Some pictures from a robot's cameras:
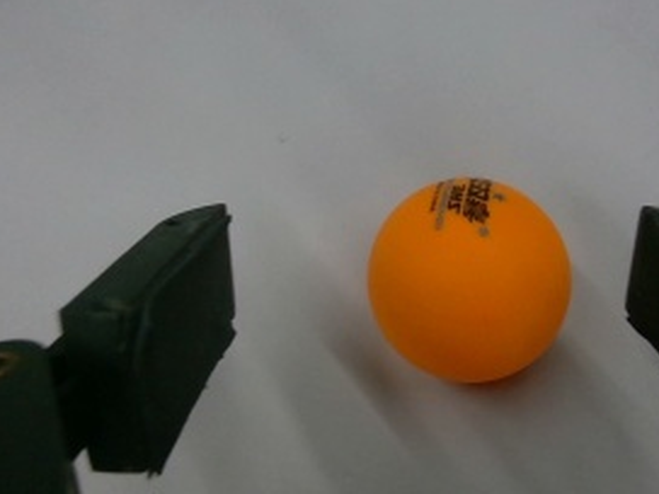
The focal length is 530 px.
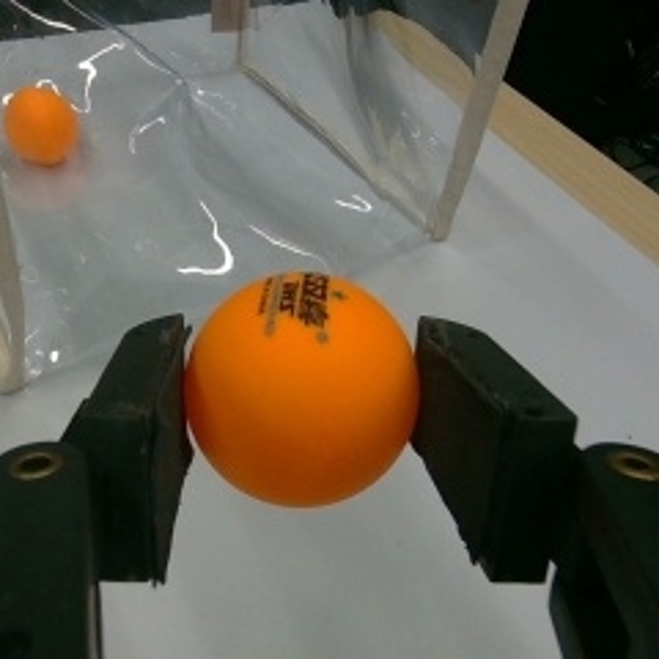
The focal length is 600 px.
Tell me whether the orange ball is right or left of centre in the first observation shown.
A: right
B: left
A: right
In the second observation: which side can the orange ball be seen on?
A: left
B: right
A: left
